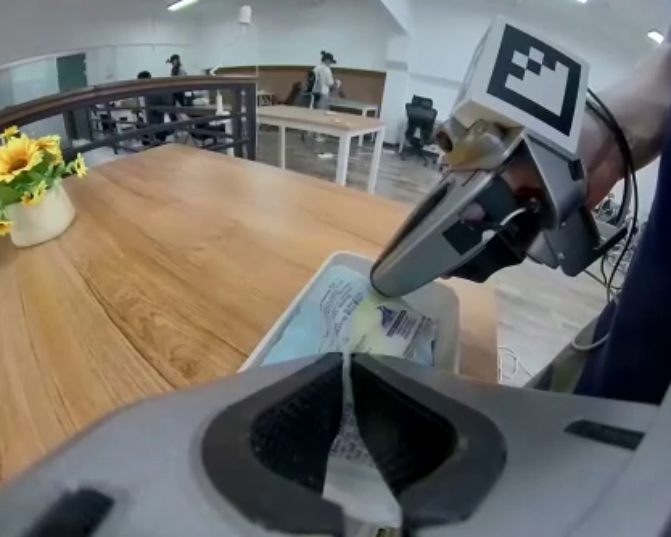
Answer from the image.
The z-distance from the camera to pixel (329,32) is 3.3 m.
From the viewpoint of this photo, pixel (190,254) is 0.3 m away.
The vector from pixel (214,192) to pixel (264,118) has a length of 1.5 m.
The distance between the lens and pixel (356,168) is 3.0 m.
Between pixel (189,55) and pixel (214,192), the greater distance from the camera belongs to pixel (189,55).
The segment joining pixel (190,254) and pixel (329,32) has a length of 5.4 m.
